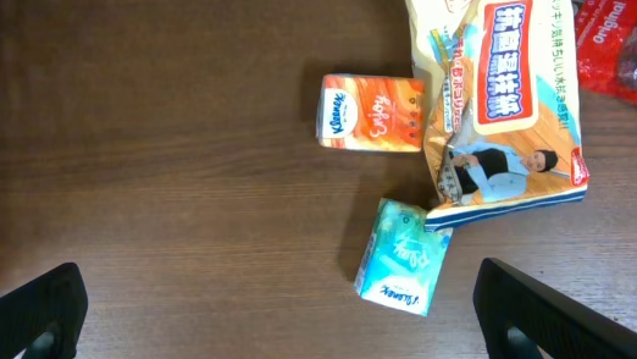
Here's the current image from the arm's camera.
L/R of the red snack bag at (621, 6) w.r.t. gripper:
Right.
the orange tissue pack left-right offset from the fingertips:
6.5 cm to the right.
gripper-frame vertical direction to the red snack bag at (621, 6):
Up.
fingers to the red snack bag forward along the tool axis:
22.1 cm.
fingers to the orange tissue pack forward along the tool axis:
20.0 cm.
